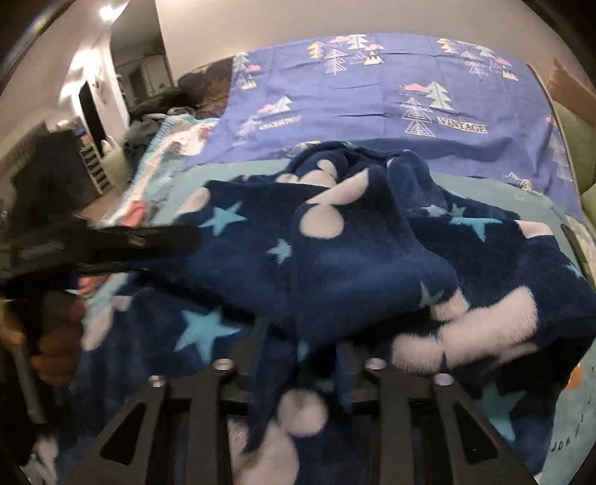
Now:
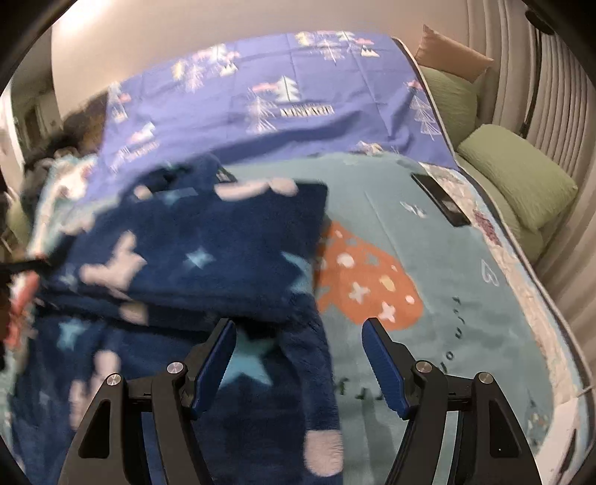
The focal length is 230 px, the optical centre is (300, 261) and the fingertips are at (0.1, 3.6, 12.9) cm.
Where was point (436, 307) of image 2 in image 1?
[586, 375]
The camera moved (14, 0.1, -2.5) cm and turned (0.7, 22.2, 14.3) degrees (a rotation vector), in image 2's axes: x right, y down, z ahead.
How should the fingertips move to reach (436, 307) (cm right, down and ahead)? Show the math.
Same point in image 1: (586, 375)
Lens distortion: too large to triangulate
Depth by eye ~ 19.0 cm
Right of the camera ~ 13.0 cm
Down from the camera ~ 4.4 cm
Offset = (right, down, depth) - fingertips = (13.0, 4.4, 19.0) - (0.1, 3.6, 12.9) = (12.9, 0.8, 6.1) cm
Would closing now pinch that exact spot? no
